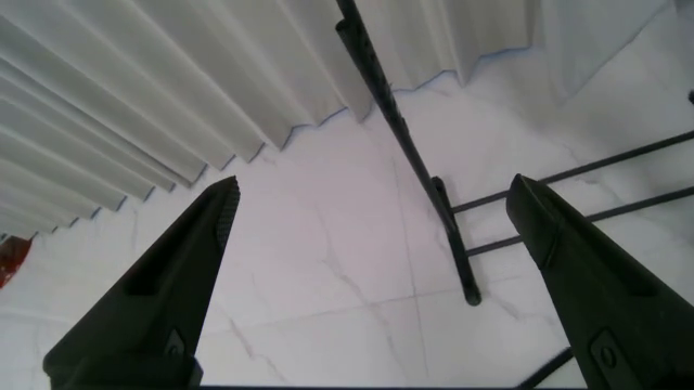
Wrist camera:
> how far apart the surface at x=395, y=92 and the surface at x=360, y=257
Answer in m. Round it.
0.7 m
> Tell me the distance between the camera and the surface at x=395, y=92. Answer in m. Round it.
1.4 m
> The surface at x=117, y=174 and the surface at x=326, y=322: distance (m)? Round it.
1.3 m
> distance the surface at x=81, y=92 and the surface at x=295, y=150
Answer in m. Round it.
0.8 m
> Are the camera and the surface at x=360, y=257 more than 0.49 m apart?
yep
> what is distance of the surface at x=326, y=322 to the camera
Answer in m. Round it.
1.1 m
